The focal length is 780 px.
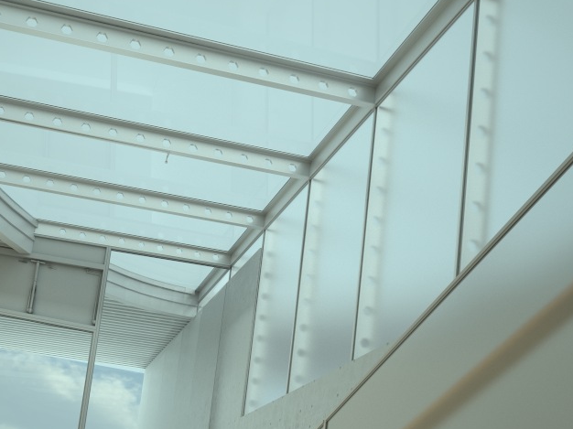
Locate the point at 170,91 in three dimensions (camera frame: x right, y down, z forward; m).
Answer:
(-1.19, -1.19, 8.50)

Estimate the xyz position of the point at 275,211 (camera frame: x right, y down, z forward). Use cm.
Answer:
(-16, -2, 1080)

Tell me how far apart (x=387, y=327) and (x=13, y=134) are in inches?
208

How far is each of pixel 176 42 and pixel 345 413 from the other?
5347 millimetres

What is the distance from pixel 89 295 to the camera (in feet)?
38.5

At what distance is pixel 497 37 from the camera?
6.21 m

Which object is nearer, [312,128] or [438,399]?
[438,399]

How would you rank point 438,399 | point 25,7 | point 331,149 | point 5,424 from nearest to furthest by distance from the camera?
point 438,399, point 25,7, point 331,149, point 5,424

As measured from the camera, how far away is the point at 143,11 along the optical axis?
7358mm

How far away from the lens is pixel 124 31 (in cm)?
755

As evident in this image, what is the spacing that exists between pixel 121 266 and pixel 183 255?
3.31 ft

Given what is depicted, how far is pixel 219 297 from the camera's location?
12.4 metres

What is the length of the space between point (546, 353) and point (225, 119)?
725 centimetres

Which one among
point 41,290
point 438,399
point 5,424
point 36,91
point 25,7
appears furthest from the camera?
point 41,290

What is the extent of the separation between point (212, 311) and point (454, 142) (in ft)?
21.9

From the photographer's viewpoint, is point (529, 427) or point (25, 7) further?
point (25, 7)

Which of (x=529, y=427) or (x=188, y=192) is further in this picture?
(x=188, y=192)

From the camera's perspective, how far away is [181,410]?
11.5 metres

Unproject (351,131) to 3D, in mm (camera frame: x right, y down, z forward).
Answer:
(653, -803, 8665)

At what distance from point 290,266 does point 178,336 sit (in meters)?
3.11

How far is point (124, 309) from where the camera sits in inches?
465

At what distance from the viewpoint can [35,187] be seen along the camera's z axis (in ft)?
33.7

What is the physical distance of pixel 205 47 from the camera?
25.4ft
